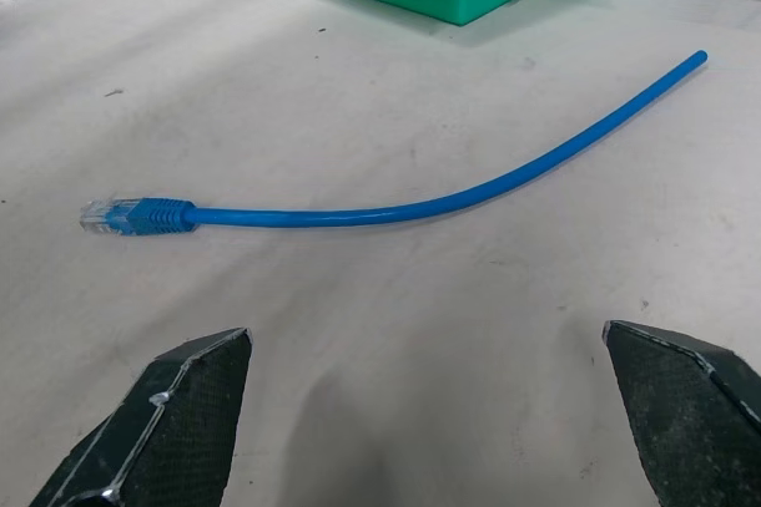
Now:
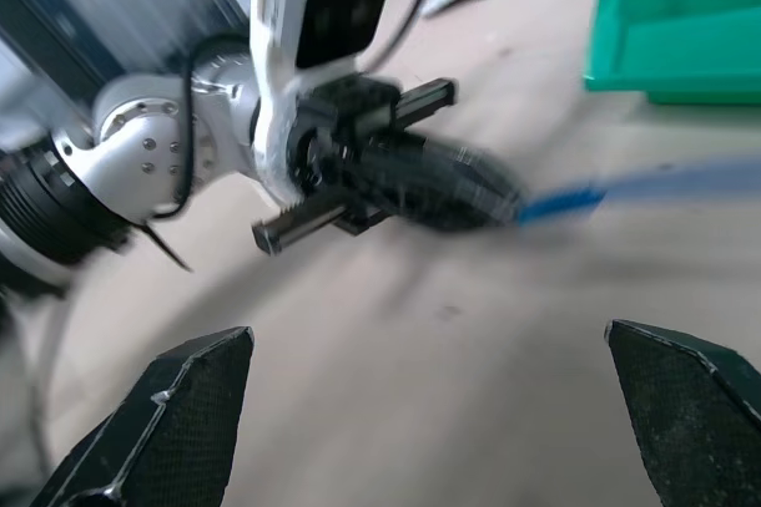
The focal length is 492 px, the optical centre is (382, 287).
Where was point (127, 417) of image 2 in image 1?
on the gripper
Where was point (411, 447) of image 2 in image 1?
[33, 192]
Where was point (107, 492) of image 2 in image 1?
on the gripper
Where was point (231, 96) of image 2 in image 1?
out of view
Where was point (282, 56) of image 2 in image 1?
out of view
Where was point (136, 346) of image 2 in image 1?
out of view
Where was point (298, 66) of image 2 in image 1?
out of view
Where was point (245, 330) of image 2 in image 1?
on the gripper
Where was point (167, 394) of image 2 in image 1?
on the gripper
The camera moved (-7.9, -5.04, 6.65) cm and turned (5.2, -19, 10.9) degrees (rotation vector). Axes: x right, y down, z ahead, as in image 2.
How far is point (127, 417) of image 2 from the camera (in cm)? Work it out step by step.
Same point in image 1: it moves with the camera, so can't triangulate
Estimated depth: about 6.5 cm
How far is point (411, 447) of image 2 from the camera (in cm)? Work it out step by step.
Same point in image 1: (33, 192)
Lens distortion: small
Without the rotation = (33, 192) rotated by (-5.2, 19, -10.9) degrees = (233, 291)
Parallax in x = 233 - 411 = -178 px
Pixels from centre = 233 - 382 = -149 px
Depth = (focal length * move right - pixels from centre * move ahead) / parallax = (492 * (-7.9) - (-149) * 6.65) / (-178) = (-3886.8 - (-990.85)) / (-178) = -2895.95 / (-178) = 16.3 cm
